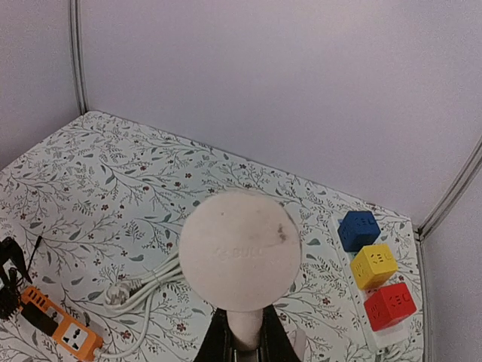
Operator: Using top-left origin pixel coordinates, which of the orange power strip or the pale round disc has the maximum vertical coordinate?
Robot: the orange power strip
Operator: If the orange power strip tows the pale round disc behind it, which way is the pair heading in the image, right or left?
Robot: left
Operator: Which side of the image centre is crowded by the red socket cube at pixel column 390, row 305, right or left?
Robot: right
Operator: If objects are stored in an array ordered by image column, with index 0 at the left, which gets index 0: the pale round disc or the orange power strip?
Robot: the orange power strip
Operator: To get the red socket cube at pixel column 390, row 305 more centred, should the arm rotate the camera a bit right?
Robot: yes
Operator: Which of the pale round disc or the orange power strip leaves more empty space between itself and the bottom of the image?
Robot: the pale round disc
